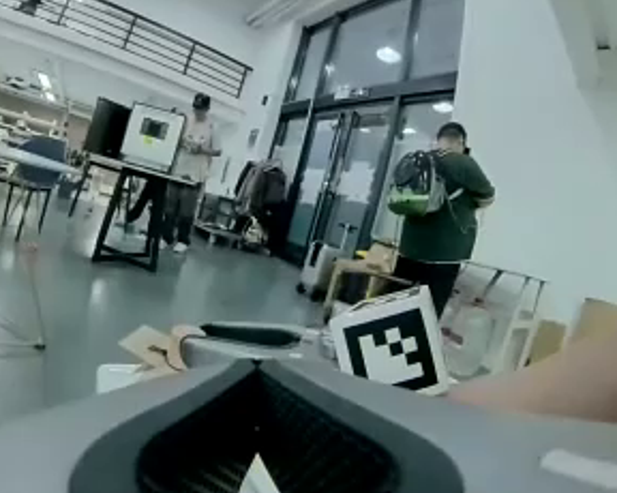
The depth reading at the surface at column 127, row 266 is 214 cm.
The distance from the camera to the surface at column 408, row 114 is 376 cm.
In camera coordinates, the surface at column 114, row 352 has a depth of 111 cm.
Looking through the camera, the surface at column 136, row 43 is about 432 cm away.
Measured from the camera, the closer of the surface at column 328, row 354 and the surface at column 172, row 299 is the surface at column 328, row 354.
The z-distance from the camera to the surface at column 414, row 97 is 364 cm.
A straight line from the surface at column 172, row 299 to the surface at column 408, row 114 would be 340 cm long.
